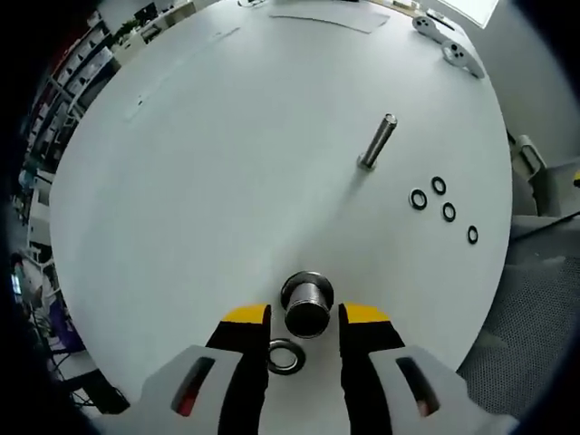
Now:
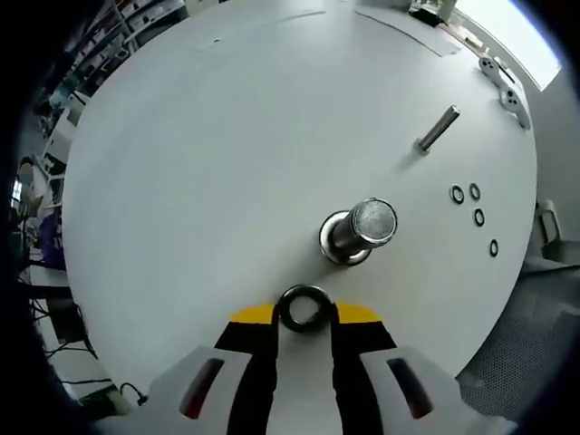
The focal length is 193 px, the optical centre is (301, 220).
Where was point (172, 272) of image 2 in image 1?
[181, 348]
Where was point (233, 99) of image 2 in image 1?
[169, 173]
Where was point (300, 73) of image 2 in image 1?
[223, 120]
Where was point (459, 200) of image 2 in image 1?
[422, 205]
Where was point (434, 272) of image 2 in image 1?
[409, 287]
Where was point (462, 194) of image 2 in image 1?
[424, 196]
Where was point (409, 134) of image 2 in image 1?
[350, 150]
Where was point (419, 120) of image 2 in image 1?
[359, 126]
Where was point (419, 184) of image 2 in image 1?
[372, 206]
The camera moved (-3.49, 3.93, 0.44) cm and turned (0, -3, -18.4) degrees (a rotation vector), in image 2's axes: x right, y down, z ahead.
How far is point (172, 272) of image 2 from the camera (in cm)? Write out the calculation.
In image 1: (181, 348)
Lens distortion: too large to triangulate
Depth by eye ≈ 13.0 cm
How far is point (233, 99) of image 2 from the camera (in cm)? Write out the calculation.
In image 1: (169, 173)
Lens distortion: too large to triangulate
Depth by eye ≈ 16.4 cm
